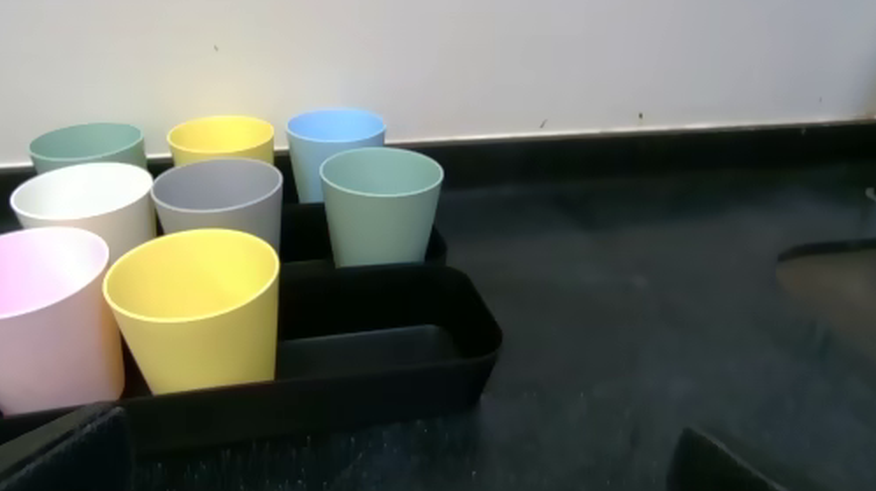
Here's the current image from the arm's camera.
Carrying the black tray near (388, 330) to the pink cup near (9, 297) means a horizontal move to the left in the frame.
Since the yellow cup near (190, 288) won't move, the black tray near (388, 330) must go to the left in the image to meet it.
